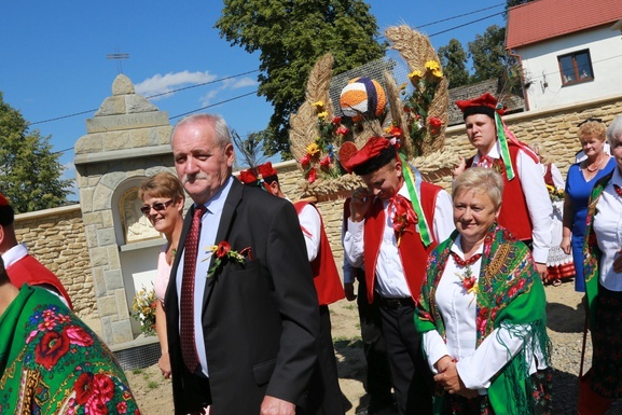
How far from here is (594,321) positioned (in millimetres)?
3453

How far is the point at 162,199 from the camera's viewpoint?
3445 millimetres

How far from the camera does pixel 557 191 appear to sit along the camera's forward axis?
633 centimetres

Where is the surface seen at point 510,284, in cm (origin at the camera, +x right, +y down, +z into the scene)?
(87, 33, 251)

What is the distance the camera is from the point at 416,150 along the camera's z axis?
463cm

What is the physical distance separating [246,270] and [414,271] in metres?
1.32

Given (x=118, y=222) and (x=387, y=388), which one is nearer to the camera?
(x=387, y=388)

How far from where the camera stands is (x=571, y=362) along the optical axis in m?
4.83

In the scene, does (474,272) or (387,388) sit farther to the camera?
(387,388)

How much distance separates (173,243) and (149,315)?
4.10 metres

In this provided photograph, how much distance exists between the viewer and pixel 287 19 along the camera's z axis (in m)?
23.3

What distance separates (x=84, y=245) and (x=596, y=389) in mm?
12670

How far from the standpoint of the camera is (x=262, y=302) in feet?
7.58

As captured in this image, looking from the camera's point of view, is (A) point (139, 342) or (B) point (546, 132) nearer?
(A) point (139, 342)

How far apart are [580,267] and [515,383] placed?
233 centimetres

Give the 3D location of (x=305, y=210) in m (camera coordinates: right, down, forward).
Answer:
(-0.04, 0.02, 4.06)

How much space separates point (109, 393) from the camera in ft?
4.33

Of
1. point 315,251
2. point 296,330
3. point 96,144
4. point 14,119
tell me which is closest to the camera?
point 296,330

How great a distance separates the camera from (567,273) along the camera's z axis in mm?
5433

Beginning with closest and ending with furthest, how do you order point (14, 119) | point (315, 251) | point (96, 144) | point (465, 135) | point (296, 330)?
1. point (296, 330)
2. point (315, 251)
3. point (96, 144)
4. point (465, 135)
5. point (14, 119)

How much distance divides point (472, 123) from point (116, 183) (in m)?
4.91

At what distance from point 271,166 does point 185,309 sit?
8.10ft

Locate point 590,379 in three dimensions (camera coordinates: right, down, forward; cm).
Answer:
(169, 104, 349)
